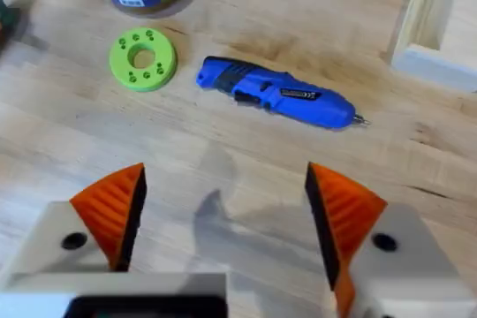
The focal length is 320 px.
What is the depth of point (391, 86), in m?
0.437
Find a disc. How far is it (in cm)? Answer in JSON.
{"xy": [144, 60], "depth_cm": 45.5}
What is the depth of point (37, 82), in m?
0.462
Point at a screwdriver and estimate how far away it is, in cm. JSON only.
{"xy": [275, 88], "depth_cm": 40.1}
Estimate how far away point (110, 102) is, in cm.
45.2
